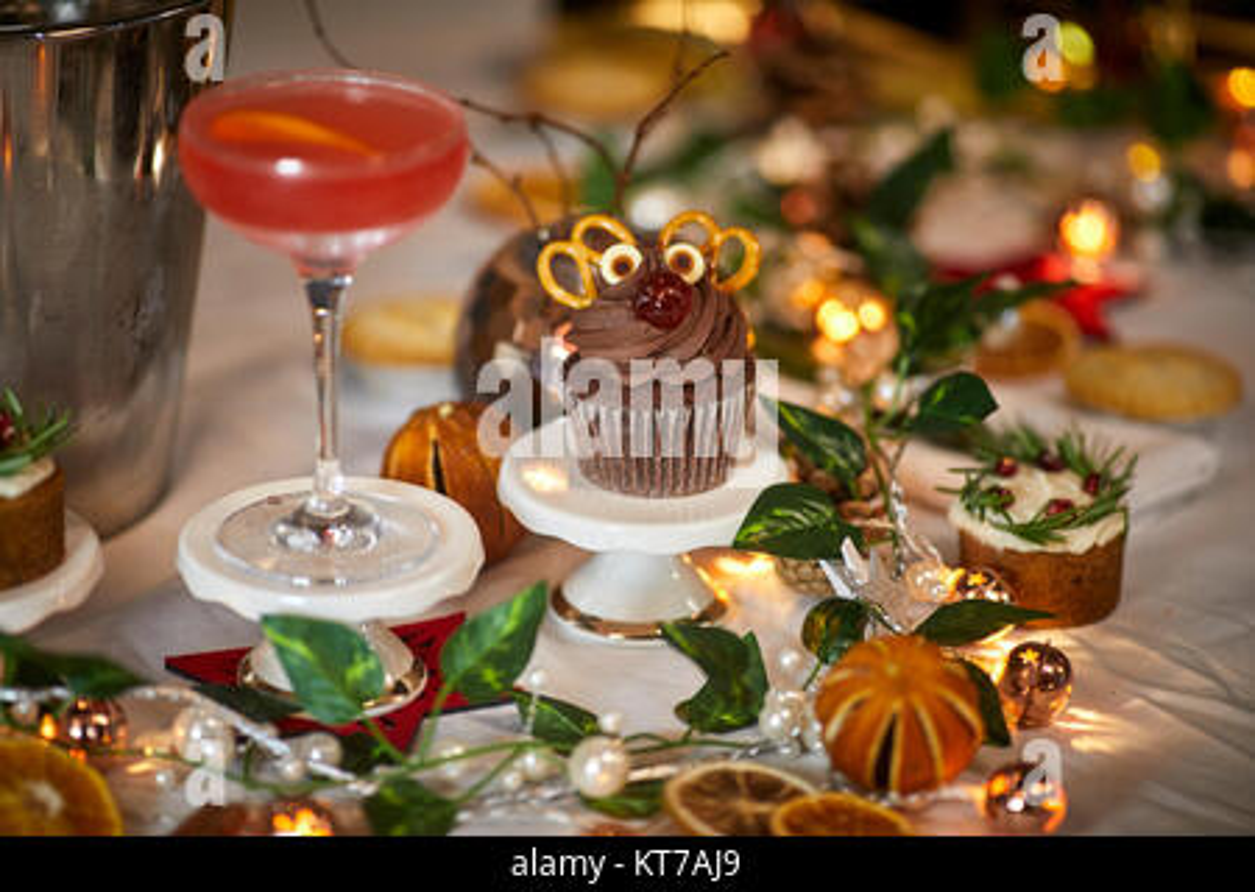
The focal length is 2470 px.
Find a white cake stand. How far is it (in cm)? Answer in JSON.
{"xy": [336, 600], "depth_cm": 78.8}
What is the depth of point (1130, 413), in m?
1.08
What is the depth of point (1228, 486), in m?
1.05
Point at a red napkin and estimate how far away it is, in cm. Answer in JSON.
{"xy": [389, 723], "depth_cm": 83.0}
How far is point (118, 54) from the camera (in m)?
0.87
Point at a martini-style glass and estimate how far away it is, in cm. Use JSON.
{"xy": [324, 221], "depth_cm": 76.5}
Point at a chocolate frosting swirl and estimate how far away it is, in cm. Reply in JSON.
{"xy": [648, 341], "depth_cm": 85.3}
